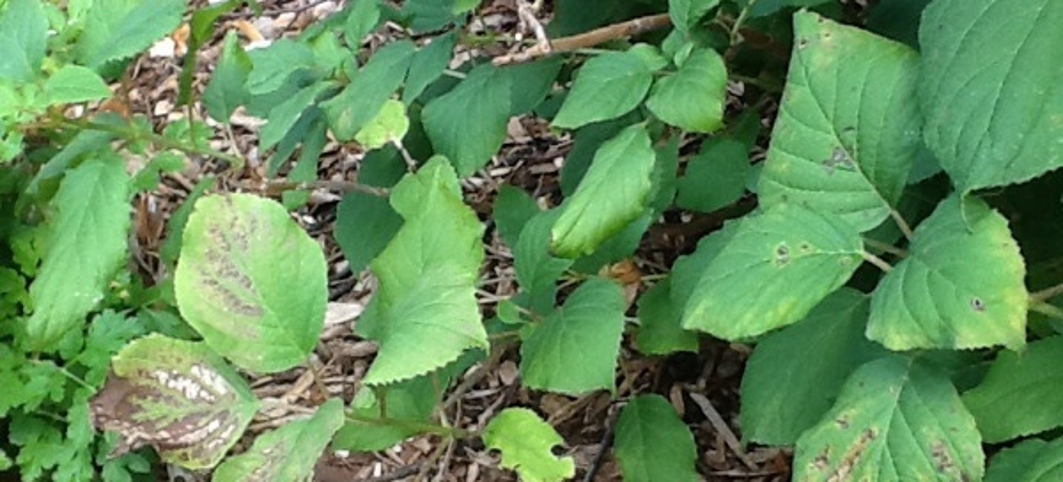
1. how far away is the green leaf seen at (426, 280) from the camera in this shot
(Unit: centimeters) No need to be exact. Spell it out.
ninety-nine centimetres
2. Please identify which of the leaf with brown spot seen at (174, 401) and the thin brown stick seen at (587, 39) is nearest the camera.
the leaf with brown spot
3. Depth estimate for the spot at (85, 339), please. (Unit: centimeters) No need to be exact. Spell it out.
one hundred sixty-three centimetres
